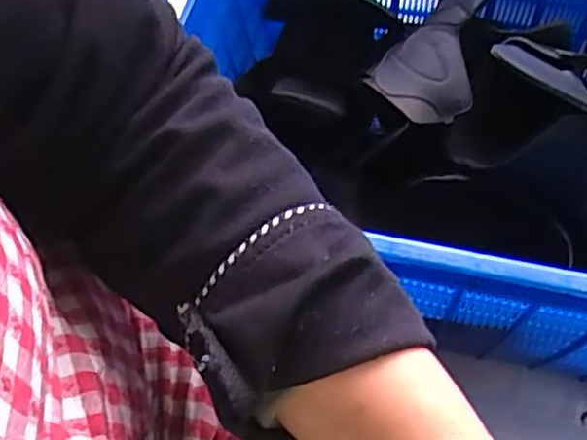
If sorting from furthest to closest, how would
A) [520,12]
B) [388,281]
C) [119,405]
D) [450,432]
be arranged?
1. [520,12]
2. [119,405]
3. [388,281]
4. [450,432]

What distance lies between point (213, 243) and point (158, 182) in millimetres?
35

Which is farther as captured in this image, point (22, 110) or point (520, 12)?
point (520, 12)

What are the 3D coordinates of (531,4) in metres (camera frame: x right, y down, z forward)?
(0.314, -0.285, 0.865)

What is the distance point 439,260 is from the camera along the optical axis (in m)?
0.475

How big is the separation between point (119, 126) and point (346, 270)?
0.357ft

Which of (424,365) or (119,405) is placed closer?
(424,365)

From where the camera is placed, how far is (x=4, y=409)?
0.588ft

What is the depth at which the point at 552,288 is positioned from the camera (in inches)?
18.17

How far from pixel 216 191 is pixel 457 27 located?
0.541 m

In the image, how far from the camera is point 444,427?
229mm

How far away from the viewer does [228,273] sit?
0.263 metres

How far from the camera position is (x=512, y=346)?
0.680 m

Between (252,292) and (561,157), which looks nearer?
(252,292)

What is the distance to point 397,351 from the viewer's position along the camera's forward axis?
24.4 centimetres

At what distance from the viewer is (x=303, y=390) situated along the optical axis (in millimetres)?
252

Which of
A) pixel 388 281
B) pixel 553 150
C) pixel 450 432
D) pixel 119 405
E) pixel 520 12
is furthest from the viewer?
pixel 520 12

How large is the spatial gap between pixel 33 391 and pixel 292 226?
112 millimetres

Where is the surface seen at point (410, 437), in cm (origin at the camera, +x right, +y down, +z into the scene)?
(4.0, 7.5, 22.8)

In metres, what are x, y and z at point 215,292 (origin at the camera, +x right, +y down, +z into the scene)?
(-0.031, 0.029, 0.264)

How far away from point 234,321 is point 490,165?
1.545 feet

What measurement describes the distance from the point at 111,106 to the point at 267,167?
0.067 metres

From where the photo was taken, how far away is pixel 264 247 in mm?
262
